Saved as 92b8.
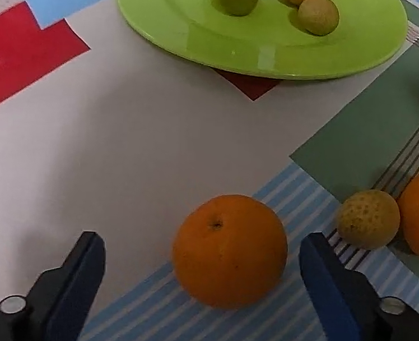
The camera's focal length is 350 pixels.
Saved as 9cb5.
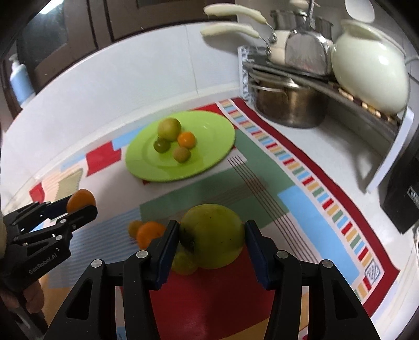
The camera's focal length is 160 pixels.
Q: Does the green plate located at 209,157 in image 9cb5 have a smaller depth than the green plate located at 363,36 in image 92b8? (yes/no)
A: No.
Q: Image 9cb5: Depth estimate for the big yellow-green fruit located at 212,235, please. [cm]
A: 9.4 cm.
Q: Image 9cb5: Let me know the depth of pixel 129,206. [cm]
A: 23.0 cm.
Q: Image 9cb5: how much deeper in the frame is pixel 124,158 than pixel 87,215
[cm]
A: 18.5 cm.
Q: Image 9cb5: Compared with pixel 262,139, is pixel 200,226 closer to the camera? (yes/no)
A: Yes.
